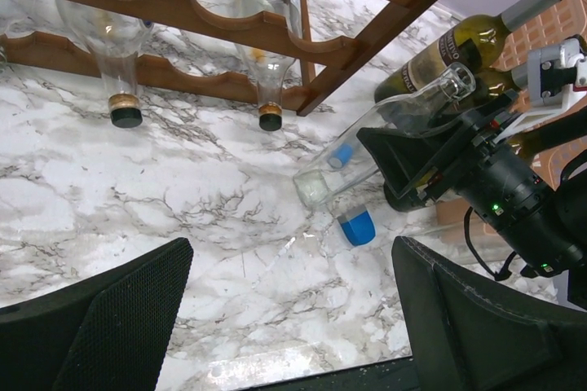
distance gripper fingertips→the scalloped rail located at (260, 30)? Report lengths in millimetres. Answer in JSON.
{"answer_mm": 277}

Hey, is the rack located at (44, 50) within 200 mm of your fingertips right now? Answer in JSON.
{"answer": false}

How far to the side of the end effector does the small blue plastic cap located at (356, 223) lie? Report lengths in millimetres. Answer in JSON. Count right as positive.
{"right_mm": 78}

